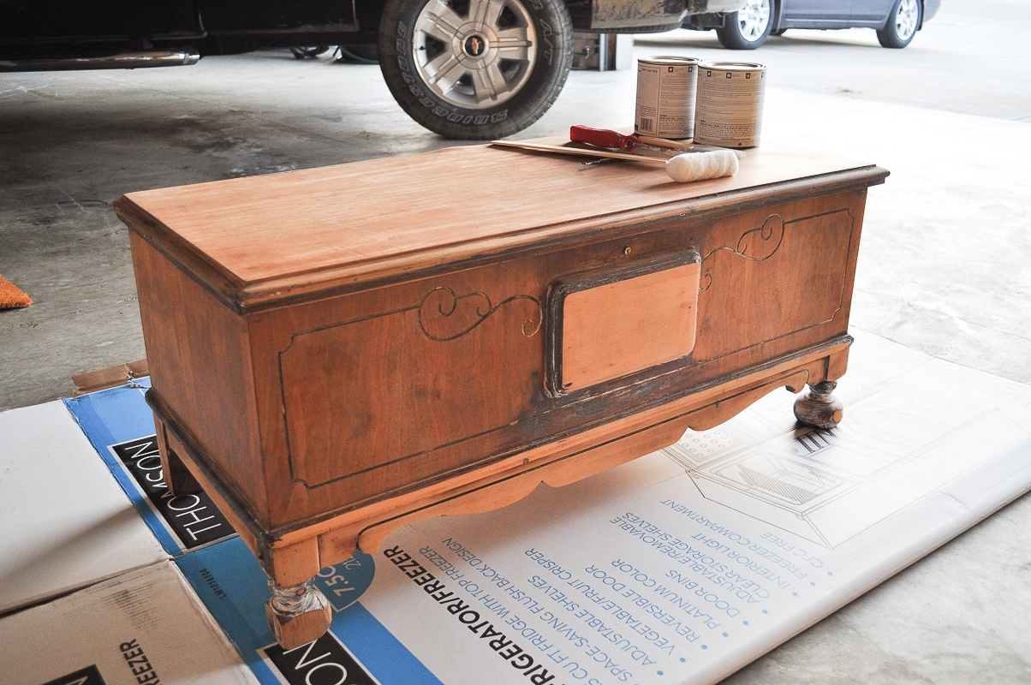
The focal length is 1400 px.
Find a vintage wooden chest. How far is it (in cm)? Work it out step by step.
Location: (471, 329)
Edge pixels: (151, 391), (853, 257)
Apparent size = √((853 - 151)² + (391 - 257)²) = 715 px
Physical size ≈ 124.1 cm
Distance = focal length × physical size / apparent size = 1400 × 124.1 / 715 = 243.0 cm
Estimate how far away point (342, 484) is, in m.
2.31
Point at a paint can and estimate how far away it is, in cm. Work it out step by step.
Location: (730, 104)
Edge pixels: (724, 146), (736, 62)
Apparent size = √((736 - 724)² + (146 - 62)²) = 85 px
Physical size ≈ 17.3 cm
Distance = focal length × physical size / apparent size = 1400 × 17.3 / 85 = 284.9 cm
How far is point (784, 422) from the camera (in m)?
3.12
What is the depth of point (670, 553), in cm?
261.1
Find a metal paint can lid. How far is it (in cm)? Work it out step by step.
Location: (669, 60)
Edge pixels: (637, 60), (701, 60)
Apparent size = 701 - 637 = 64 px
Physical size ≈ 13.2 cm
Distance = focal length × physical size / apparent size = 1400 × 13.2 / 64 = 288.8 cm
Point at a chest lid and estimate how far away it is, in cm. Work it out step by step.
Location: (429, 211)
Edge pixels: (130, 227), (883, 170)
Apparent size = √((883 - 130)² + (227 - 170)²) = 755 px
Physical size ≈ 131.9 cm
Distance = focal length × physical size / apparent size = 1400 × 131.9 / 755 = 244.6 cm
